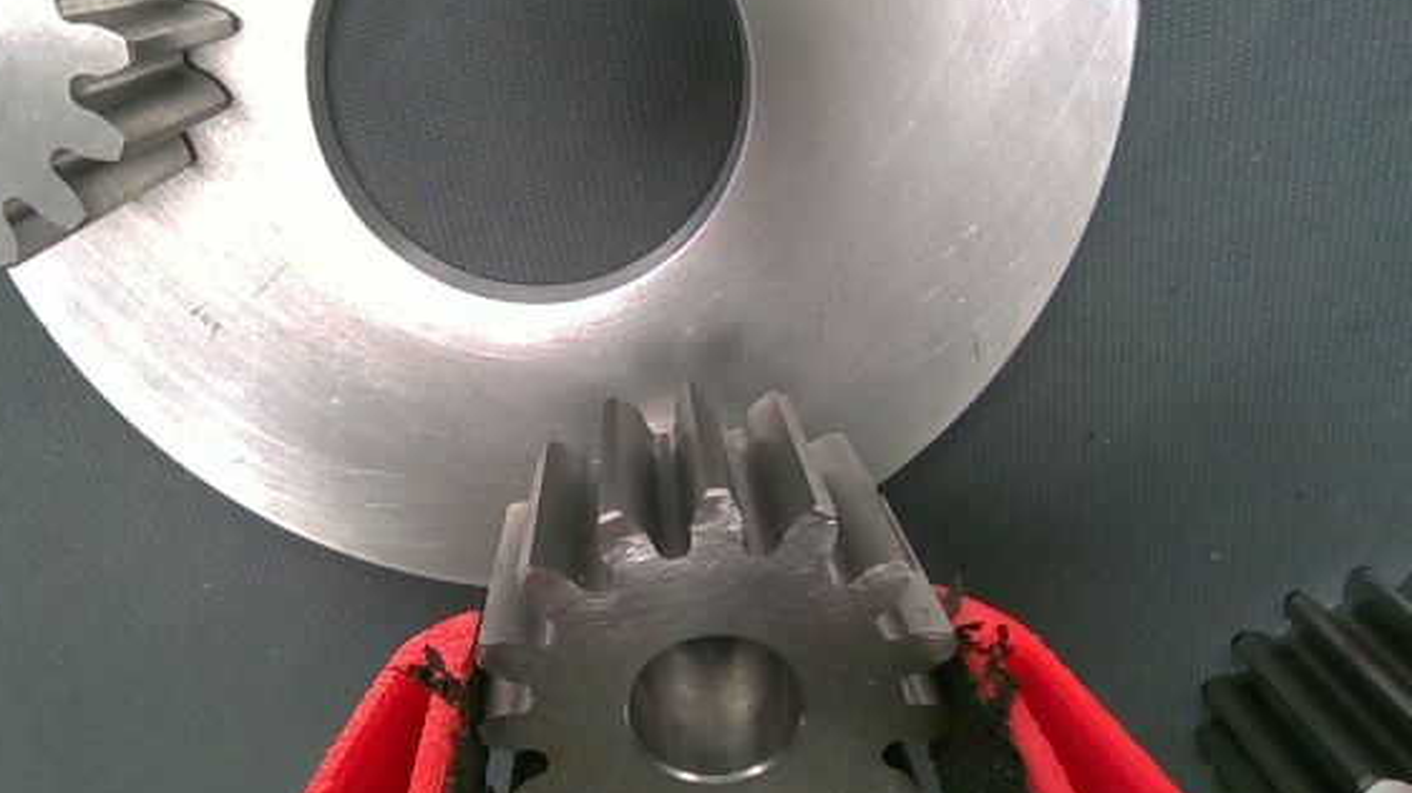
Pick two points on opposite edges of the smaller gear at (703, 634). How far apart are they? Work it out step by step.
Real span ≈ 3.9 cm
Endpoints: (489, 742), (903, 535)
Span in pixels = √((903 - 489)² + (742 - 535)²) = 463 px
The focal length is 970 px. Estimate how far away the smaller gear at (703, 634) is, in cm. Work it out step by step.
Distance from the camera = focal length × real span / span in pixels = 970 × 3.9 / 463 = 8.2 cm
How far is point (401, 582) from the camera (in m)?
0.15
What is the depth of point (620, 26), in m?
0.11
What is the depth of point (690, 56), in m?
0.11
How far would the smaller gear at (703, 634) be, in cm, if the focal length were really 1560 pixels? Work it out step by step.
Distance from the camera = focal length × real span / span in pixels = 1560 × 3.9 / 463 = 13.1 cm
